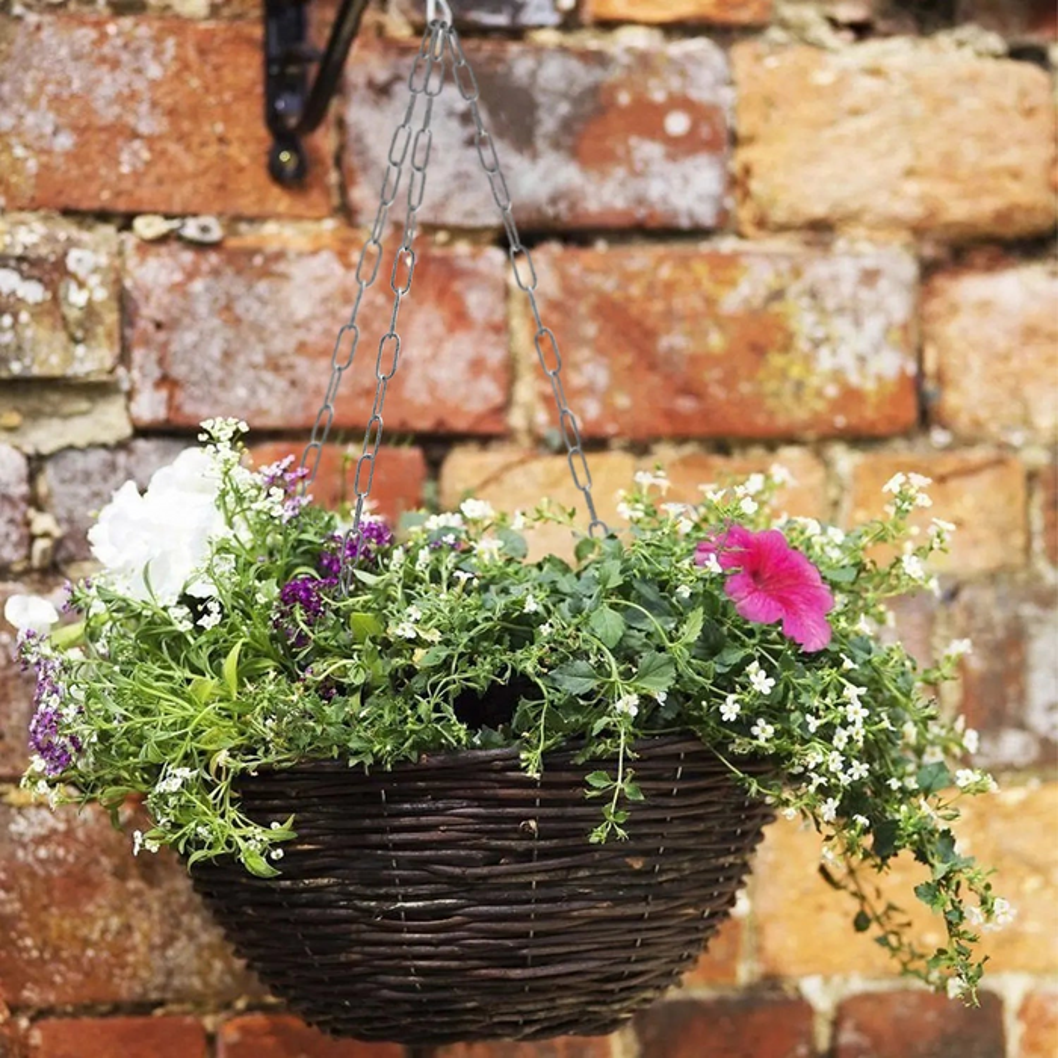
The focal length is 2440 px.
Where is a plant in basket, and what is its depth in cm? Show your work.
Pixel: (499, 732)
Opposite edges: (38, 694), (990, 785)
Size in pixels = √((990 − 38)² + (785 − 694)²) = 956 px
Real size ≈ 48.6 cm
Depth = focal length × real size ÷ size in pixels = 2440 × 48.6 ÷ 956 = 124.0 cm
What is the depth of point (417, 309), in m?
1.549
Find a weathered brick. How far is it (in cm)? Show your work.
Pixel: (732, 340)
Opposite edges: (520, 328), (913, 346)
Size in pixels = √((913 − 520)² + (346 − 328)²) = 393 px
Real size ≈ 25.5 cm
Depth = focal length × real size ÷ size in pixels = 2440 × 25.5 ÷ 393 = 158.3 cm
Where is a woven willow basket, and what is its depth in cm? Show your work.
Pixel: (484, 892)
Opposite edges: (216, 915), (747, 869)
Size in pixels = √((747 − 216)² + (915 − 869)²) = 533 px
Real size ≈ 26.8 cm
Depth = focal length × real size ÷ size in pixels = 2440 × 26.8 ÷ 533 = 122.7 cm
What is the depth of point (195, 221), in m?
1.530
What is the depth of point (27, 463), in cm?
150.7
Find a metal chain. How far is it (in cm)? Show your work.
Pixel: (525, 281)
Opposite edges: (452, 27), (602, 535)
Size in pixels = √((602 − 452)² + (535 − 27)²) = 530 px
Real size ≈ 33.9 cm
Depth = focal length × real size ÷ size in pixels = 2440 × 33.9 ÷ 530 = 156.1 cm
